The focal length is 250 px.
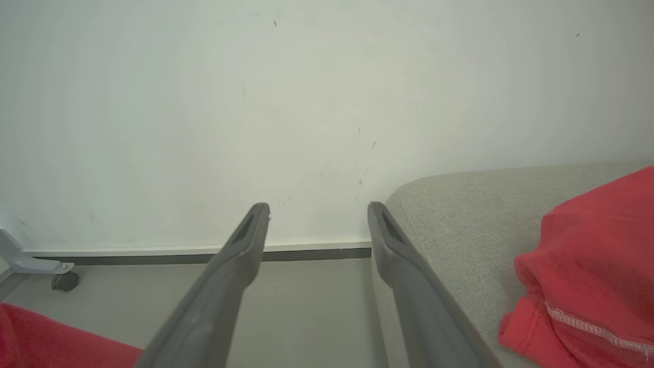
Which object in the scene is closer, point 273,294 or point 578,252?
point 578,252

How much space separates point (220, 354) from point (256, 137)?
53.4 cm

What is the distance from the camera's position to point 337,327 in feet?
1.832

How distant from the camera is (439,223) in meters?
0.325

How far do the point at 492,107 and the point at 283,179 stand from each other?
47.8cm

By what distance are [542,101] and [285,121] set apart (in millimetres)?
534

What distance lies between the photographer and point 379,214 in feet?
0.333

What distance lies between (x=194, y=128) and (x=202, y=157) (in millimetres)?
68

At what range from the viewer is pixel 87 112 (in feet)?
1.746

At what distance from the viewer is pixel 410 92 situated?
0.487 m

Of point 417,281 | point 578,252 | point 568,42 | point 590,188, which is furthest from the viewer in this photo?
point 568,42

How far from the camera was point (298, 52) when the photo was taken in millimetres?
462

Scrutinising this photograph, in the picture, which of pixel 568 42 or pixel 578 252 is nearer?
pixel 578 252

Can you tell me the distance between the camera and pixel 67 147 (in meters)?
0.578

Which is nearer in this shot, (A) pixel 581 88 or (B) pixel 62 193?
(A) pixel 581 88

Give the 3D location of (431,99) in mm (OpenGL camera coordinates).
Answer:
(214, 208, -492)

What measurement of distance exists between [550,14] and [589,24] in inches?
3.25

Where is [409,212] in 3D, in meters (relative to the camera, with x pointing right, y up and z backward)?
(0.125, -0.015, -0.372)

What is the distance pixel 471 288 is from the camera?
0.789 feet

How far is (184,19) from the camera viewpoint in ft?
1.444

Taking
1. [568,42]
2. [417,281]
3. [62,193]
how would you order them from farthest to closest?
[62,193], [568,42], [417,281]

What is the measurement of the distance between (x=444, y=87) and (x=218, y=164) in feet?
1.707

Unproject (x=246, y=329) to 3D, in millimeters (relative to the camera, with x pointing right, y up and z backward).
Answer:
(-189, -300, -572)
